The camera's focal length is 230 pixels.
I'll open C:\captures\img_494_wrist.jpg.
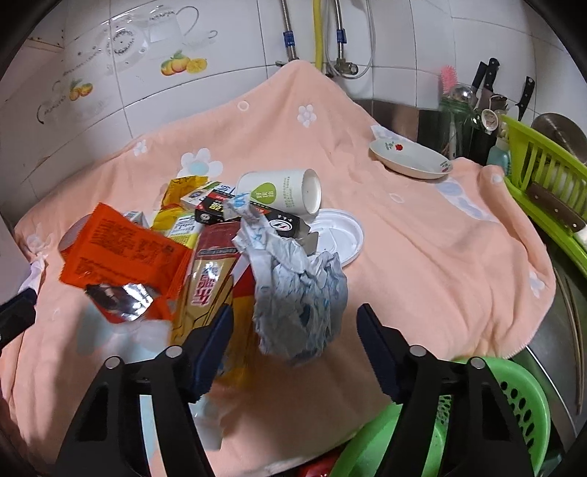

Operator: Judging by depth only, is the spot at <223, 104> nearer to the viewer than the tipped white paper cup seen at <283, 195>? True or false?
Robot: false
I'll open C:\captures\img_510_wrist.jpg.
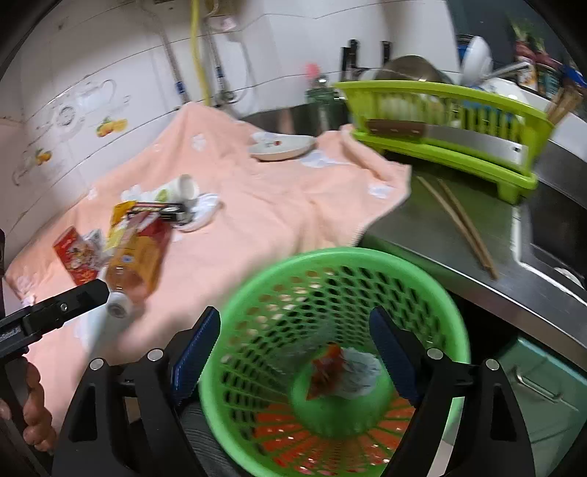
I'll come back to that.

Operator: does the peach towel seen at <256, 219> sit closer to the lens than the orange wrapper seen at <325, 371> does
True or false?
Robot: true
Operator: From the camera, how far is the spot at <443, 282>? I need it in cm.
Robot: 21.0
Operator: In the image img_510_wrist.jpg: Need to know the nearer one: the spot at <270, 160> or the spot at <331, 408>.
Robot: spot at <331, 408>
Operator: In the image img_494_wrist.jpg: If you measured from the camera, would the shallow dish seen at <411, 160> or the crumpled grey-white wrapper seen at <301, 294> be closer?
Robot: crumpled grey-white wrapper
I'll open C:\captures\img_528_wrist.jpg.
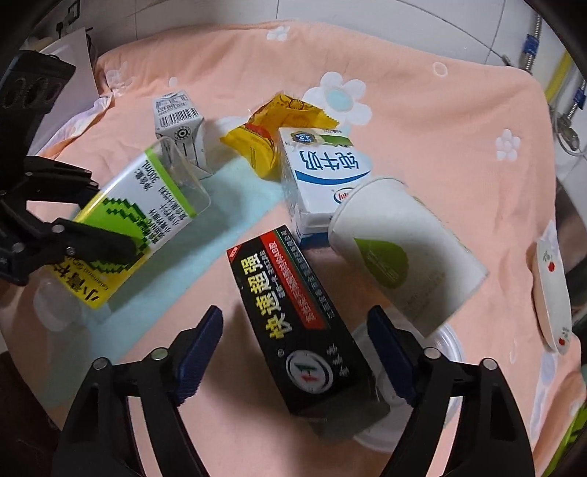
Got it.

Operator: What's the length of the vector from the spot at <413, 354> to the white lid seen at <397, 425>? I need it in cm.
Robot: 7.9
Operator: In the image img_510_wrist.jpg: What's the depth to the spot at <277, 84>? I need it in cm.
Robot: 57.9
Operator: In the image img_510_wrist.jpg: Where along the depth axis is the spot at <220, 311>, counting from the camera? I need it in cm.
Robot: 25.1
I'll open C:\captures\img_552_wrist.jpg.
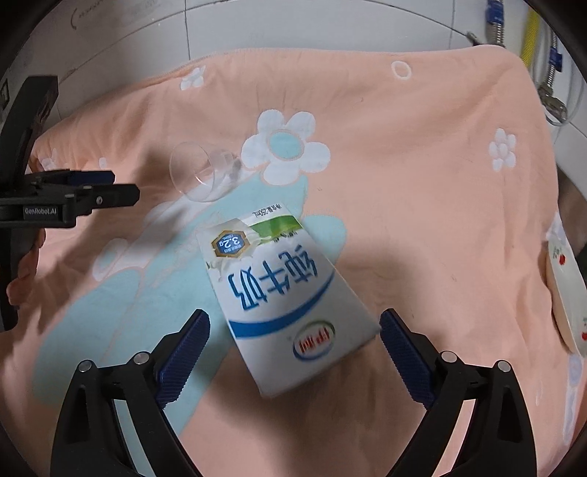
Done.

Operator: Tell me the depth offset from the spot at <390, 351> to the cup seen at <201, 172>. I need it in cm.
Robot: 15.2
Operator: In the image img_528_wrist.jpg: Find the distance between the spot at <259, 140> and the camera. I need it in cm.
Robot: 17.7
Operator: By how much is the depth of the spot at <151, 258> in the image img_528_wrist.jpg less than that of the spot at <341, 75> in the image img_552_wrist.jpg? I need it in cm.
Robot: 3.3
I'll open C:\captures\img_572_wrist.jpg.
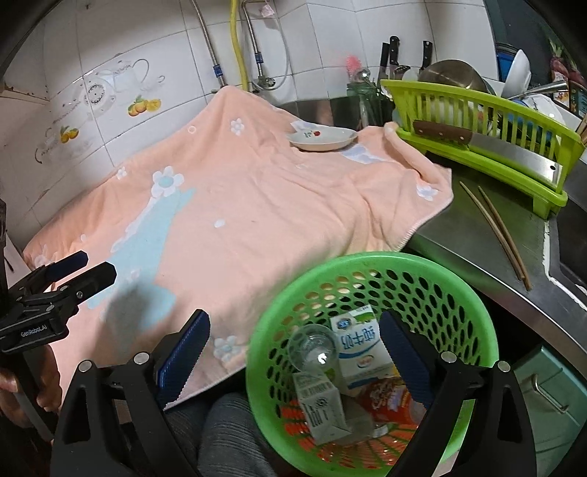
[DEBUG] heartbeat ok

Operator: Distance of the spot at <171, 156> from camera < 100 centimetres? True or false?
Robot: true
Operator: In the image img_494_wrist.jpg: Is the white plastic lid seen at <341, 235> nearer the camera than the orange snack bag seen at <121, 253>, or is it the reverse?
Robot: orange snack bag
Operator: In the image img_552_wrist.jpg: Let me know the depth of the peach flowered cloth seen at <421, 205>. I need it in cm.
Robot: 19.4
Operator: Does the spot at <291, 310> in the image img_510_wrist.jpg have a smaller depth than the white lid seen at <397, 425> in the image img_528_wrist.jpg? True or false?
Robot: false
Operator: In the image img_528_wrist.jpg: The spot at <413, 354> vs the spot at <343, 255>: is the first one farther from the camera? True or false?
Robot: false
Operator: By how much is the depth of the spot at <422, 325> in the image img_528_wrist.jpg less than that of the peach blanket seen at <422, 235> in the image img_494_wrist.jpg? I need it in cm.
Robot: 14.0
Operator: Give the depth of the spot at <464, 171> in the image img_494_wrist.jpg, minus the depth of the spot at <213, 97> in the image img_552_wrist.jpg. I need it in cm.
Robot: 14.8
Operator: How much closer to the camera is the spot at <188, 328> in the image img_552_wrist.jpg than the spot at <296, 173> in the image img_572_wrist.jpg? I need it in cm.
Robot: 32.1
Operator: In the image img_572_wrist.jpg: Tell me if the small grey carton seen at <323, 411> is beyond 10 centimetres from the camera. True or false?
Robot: true
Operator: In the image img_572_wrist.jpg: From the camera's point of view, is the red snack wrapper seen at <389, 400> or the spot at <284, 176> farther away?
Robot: spot at <284, 176>
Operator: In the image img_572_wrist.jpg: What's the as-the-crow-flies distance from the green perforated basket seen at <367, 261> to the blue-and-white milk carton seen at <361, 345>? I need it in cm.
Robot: 11.0
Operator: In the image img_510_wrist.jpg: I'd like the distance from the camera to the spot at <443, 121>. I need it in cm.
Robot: 26.9
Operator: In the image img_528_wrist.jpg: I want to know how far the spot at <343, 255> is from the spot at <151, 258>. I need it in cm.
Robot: 14.0
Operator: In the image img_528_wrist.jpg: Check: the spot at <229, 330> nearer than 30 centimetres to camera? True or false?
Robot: true
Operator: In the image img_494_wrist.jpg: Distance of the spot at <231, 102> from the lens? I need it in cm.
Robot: 39.8
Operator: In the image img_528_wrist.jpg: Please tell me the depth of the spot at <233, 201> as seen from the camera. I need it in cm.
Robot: 18.4
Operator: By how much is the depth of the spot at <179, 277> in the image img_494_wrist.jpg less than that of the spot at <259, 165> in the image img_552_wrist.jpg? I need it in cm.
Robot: 8.1
